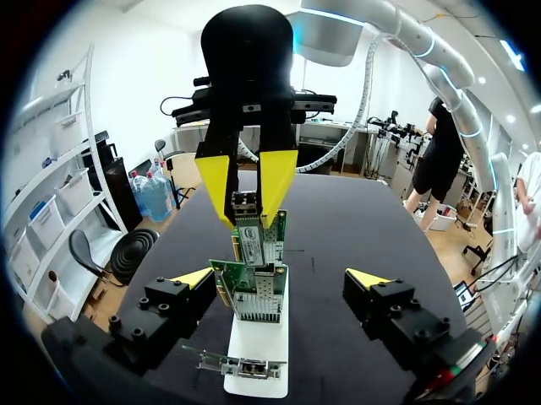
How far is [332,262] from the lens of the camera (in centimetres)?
31.9

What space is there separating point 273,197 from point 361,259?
0.290 metres

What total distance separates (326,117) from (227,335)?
9.579 feet

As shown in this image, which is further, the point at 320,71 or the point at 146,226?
the point at 320,71

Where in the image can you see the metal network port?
(246,205)

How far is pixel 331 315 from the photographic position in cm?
22.8

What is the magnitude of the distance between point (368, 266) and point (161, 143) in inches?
98.56

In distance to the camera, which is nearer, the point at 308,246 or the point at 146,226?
the point at 308,246

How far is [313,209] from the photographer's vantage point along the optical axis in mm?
464

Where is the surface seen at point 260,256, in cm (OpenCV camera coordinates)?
(-1.3, 3.7, 12.6)

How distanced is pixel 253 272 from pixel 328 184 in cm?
51.3

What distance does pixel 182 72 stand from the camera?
2.026m

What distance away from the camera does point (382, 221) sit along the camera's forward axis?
0.427 m

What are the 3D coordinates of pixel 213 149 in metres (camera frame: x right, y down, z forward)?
(-0.052, -0.045, 0.129)

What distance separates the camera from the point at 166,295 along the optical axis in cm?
6.3

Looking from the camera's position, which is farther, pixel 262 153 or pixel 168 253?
pixel 168 253

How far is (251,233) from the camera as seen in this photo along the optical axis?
115 millimetres

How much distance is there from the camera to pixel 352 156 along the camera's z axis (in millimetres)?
2739
